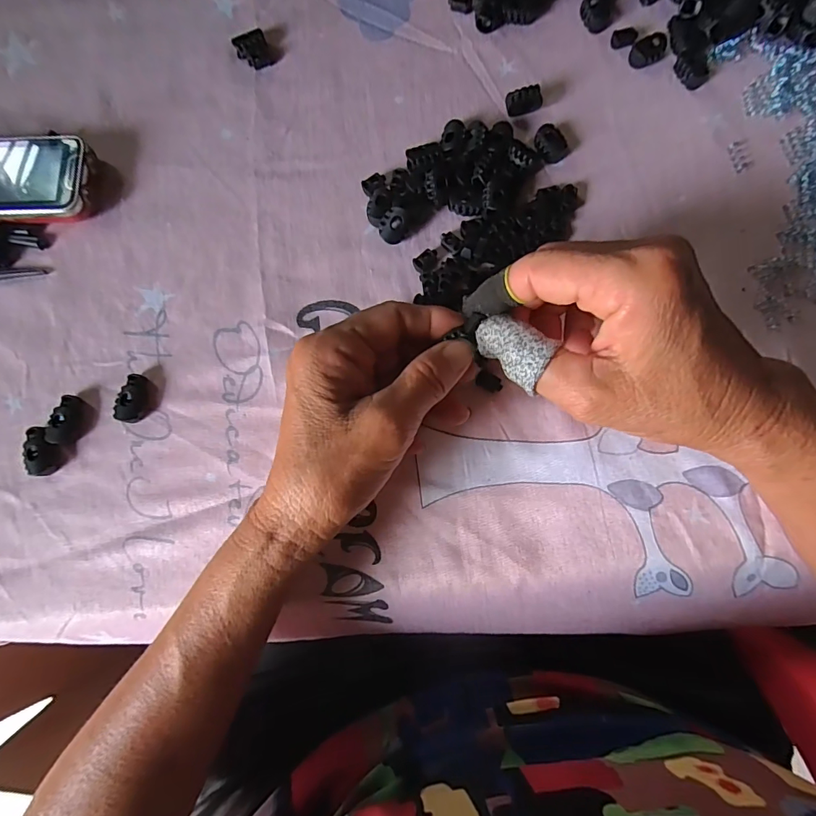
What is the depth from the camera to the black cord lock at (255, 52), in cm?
29.6
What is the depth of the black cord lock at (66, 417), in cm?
25.9
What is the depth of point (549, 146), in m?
0.27
